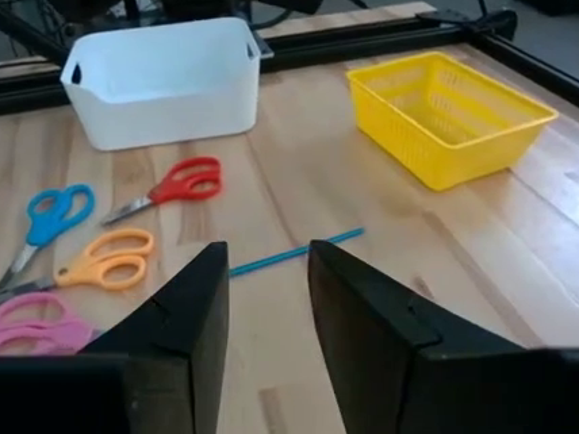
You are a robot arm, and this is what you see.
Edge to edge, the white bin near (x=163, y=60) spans 18 centimetres.
